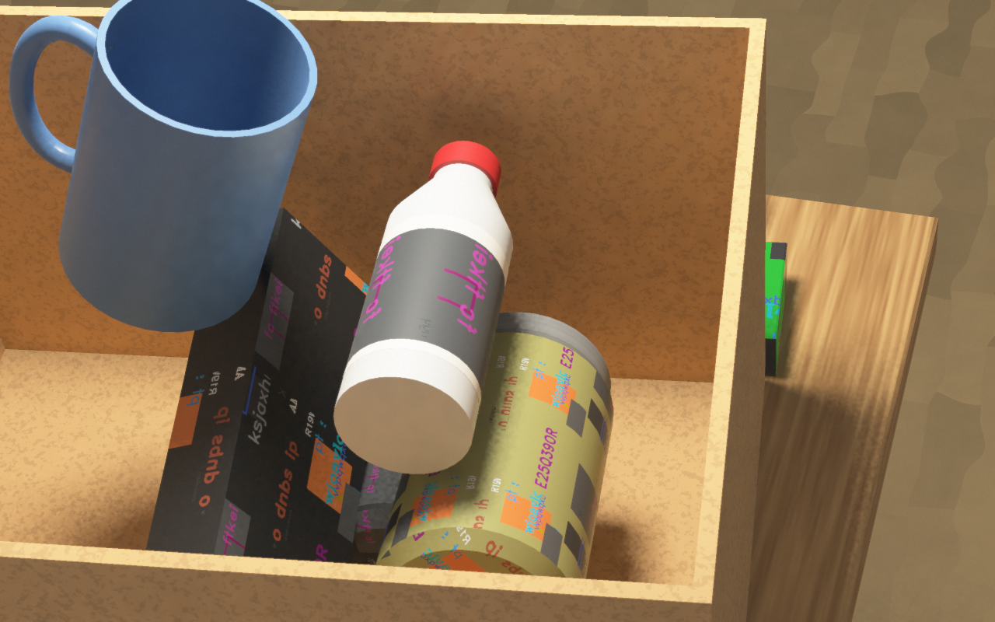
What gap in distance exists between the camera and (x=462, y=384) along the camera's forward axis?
2.463 feet

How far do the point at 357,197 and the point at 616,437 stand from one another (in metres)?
0.17

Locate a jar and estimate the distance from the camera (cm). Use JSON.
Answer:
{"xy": [517, 464], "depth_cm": 78.3}

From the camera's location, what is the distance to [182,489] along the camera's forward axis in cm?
80.3

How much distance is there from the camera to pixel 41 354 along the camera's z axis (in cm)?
103.9

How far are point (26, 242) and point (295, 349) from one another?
20.6 cm

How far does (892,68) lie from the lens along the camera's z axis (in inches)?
88.94

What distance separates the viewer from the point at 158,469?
0.97 m

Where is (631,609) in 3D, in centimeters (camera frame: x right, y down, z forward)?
(4.2, 9.4, 63.0)

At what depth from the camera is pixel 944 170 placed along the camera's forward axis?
2.13m

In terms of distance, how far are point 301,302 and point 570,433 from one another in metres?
0.13

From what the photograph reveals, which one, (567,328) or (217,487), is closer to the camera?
(217,487)

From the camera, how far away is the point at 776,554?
0.91m

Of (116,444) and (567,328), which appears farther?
(116,444)

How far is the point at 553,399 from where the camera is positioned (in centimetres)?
81.8

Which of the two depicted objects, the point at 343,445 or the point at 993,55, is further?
the point at 993,55

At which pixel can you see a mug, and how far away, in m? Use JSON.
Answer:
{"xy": [162, 179], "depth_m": 0.747}

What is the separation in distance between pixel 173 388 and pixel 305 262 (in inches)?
6.97

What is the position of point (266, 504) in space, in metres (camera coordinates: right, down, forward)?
(-0.094, 0.079, 0.810)
